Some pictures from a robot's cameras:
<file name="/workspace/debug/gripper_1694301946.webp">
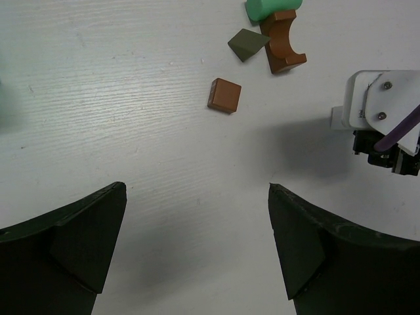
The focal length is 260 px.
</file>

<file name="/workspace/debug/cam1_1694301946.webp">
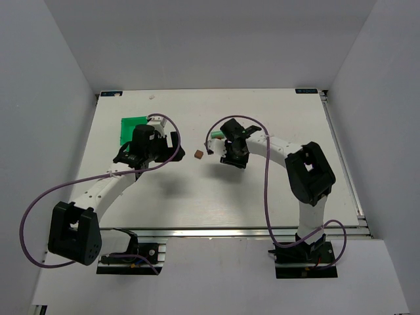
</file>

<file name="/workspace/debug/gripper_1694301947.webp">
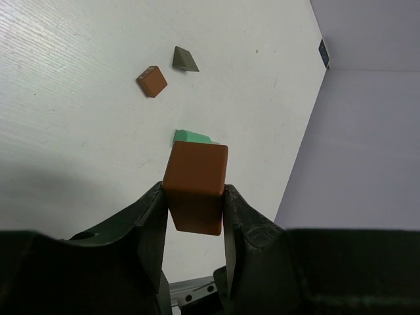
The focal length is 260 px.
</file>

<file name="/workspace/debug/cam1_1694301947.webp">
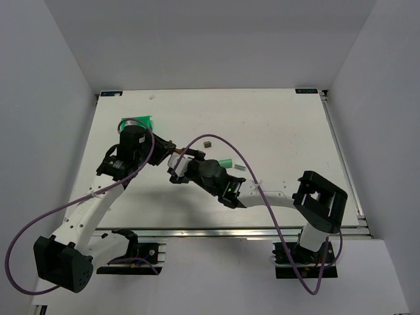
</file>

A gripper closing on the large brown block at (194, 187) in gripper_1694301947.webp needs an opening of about 3 centimeters.
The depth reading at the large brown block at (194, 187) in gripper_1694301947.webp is 12 centimeters.
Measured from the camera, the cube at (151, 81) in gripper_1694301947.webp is 33 centimeters away.
